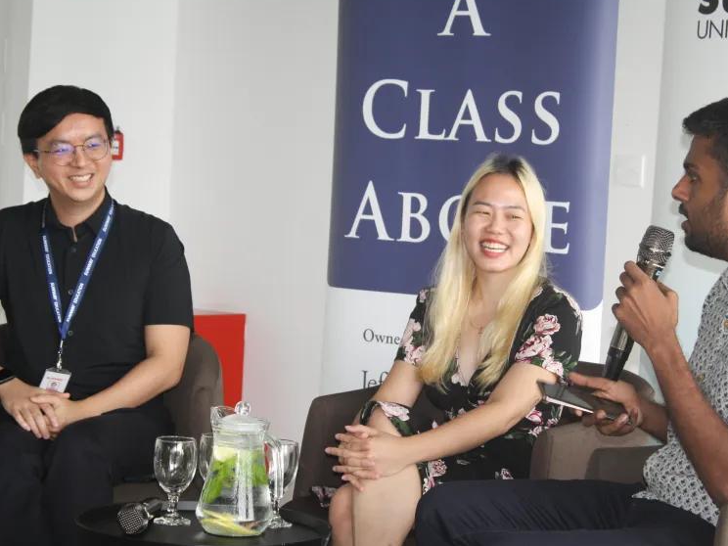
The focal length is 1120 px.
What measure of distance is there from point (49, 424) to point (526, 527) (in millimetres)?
1369

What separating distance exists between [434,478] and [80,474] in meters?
0.90

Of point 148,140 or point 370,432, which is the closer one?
point 370,432

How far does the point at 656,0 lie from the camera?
4.51m

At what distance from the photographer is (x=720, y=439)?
2.07 m

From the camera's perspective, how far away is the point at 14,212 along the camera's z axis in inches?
135

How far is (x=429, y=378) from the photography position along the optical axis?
300cm

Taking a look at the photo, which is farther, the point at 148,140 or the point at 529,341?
the point at 148,140

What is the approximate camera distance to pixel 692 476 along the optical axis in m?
2.30

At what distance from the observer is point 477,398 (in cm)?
293

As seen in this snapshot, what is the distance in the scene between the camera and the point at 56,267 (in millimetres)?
3325

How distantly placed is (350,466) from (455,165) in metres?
1.52

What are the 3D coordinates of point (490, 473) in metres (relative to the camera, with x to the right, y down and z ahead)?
(0.33, 0.52, 2.88)

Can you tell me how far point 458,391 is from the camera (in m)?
2.97

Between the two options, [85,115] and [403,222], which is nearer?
[85,115]

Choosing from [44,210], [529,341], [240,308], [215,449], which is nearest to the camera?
[215,449]

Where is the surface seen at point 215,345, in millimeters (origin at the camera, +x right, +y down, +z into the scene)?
(-706, 348, 5373)

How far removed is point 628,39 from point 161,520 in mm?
3009

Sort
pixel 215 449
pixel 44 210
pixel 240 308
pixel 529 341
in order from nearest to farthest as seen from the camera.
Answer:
1. pixel 215 449
2. pixel 529 341
3. pixel 44 210
4. pixel 240 308

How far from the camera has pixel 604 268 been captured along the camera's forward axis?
13.8ft

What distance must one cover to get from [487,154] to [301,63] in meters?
1.86

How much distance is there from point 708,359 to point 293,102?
137 inches

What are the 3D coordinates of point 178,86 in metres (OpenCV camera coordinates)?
(-0.96, -0.97, 5.88)
